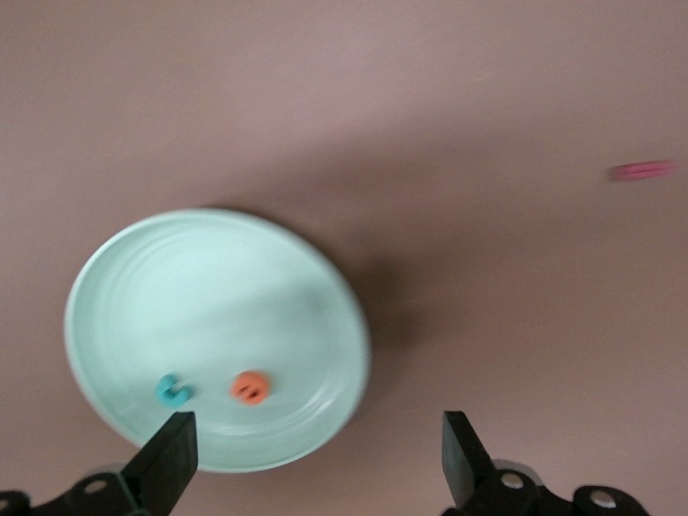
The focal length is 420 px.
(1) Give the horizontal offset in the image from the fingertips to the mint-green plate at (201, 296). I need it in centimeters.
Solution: 8.9 centimeters to the left
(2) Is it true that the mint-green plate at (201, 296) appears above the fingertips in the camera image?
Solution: yes
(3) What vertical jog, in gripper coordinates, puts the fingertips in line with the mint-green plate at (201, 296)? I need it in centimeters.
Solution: 2.9 centimeters up
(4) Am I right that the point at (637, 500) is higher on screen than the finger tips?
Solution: no
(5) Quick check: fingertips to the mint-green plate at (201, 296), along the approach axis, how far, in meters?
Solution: ~0.120 meters
